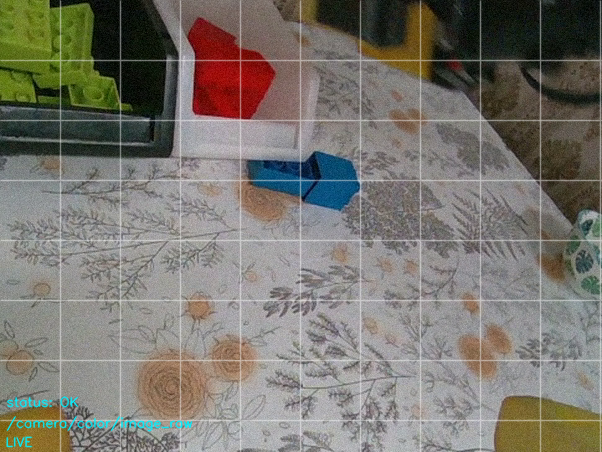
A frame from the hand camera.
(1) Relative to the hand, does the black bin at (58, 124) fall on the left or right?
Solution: Left
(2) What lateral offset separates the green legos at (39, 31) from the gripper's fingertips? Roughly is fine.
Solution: Left by 14 cm
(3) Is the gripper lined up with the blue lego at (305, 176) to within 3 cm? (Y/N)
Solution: N
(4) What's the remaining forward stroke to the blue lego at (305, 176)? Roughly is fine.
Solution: Around 31 cm
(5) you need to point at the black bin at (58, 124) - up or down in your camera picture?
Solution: Up
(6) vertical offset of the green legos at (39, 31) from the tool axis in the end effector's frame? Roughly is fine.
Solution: Up by 6 cm
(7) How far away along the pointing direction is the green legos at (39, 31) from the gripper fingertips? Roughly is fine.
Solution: Around 24 cm
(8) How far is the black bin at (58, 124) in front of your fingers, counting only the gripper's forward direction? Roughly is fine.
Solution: Around 22 cm
